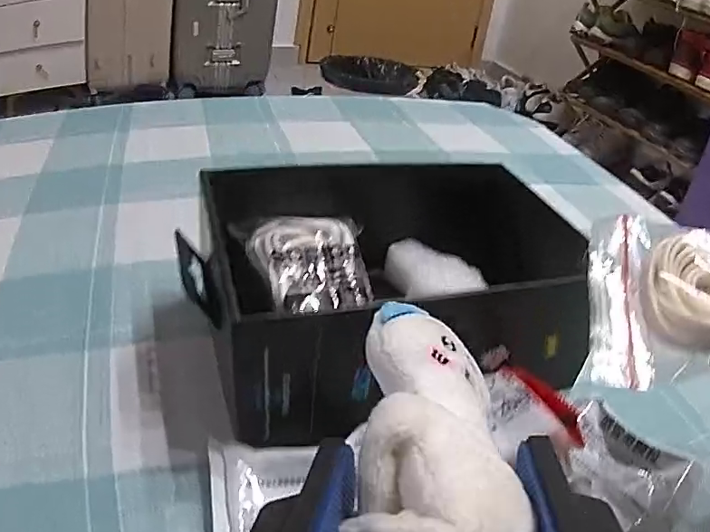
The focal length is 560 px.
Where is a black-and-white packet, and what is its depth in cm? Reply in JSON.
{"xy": [311, 270], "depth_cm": 25.9}
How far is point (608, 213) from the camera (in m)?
0.49
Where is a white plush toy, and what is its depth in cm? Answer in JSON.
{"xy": [433, 478], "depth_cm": 9.6}
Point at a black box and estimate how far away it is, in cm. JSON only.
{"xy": [297, 360], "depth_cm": 19.1}
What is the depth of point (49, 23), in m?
1.27
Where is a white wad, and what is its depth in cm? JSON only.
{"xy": [437, 274], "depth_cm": 30.5}
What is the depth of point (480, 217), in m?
0.34
